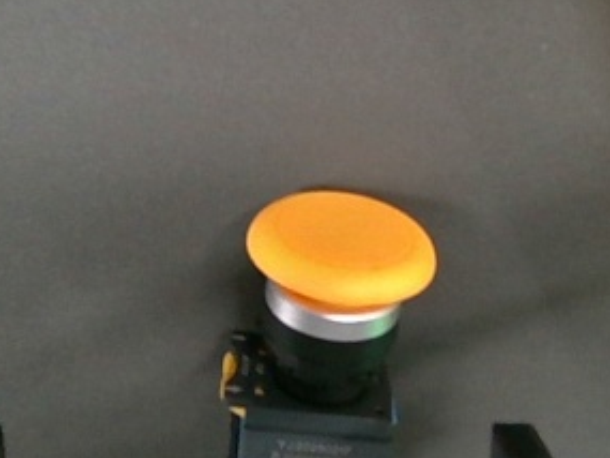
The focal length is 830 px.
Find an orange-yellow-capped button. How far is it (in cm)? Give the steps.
Position in the image: (339, 249)
Opposite edges: (249, 251), (433, 251)
Size in the image = 433 − 249 = 184 px
Physical size ≈ 3.8 cm
Depth = focal length × physical size / size in the image = 830 × 3.8 / 184 = 17.1 cm
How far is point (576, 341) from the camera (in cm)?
20.4
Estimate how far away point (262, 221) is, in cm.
17.9
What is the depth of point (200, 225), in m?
0.191
